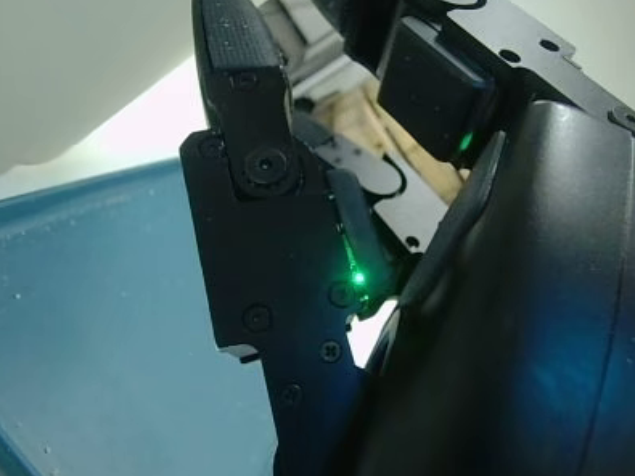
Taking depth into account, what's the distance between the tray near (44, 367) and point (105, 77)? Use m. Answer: 0.109
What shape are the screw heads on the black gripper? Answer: The screw heads are round.
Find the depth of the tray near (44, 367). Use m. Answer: 0.186
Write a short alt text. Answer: Close-up of robot gripper by blue surface
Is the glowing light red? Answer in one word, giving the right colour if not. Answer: Green
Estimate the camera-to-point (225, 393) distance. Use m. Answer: 0.255
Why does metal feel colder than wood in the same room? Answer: Metal conducts heat away from your skin faster than wood does.
